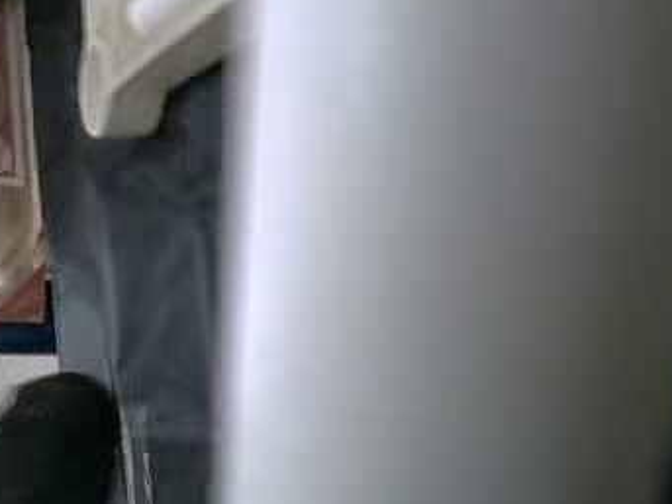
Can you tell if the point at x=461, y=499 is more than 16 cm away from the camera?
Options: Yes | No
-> No
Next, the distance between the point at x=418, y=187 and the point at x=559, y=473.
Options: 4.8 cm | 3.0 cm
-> 3.0 cm
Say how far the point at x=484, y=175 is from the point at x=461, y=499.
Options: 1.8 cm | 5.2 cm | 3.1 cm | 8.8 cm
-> 3.1 cm
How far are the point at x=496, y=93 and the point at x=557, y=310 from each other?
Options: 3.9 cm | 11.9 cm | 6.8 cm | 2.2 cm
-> 2.2 cm
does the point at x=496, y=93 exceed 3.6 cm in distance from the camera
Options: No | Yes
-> Yes
